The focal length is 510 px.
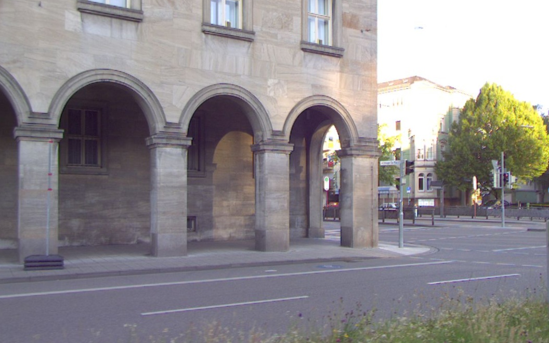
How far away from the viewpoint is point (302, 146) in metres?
21.5

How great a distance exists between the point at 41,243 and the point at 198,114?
7.93 meters

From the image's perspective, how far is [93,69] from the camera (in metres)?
13.7

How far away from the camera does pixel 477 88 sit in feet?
207

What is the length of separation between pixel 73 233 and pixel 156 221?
3812mm

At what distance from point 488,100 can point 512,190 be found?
21.6 meters

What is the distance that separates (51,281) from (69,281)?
36 centimetres

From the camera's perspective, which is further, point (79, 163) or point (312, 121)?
point (312, 121)

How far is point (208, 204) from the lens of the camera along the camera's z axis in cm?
1910

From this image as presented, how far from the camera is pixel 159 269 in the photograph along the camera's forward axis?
40.8 feet

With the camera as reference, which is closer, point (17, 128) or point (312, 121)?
point (17, 128)

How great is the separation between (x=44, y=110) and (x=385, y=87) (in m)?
62.2

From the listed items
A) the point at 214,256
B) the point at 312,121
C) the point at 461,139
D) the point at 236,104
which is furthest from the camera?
the point at 461,139

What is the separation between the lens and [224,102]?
775 inches

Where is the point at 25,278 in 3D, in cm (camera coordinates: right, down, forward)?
(-550, 226, 1101)

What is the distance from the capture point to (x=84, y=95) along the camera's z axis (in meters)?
16.9

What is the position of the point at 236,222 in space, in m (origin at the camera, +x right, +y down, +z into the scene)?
(-1.47, 1.89, 19.72)

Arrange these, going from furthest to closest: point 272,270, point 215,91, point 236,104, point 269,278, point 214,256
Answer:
point 236,104, point 215,91, point 214,256, point 272,270, point 269,278

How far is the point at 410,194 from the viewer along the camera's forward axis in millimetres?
67177

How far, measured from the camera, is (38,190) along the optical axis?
12.8 metres

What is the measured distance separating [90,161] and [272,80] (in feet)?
21.9

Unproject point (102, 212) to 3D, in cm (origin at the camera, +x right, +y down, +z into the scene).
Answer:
(-583, 135, 1703)
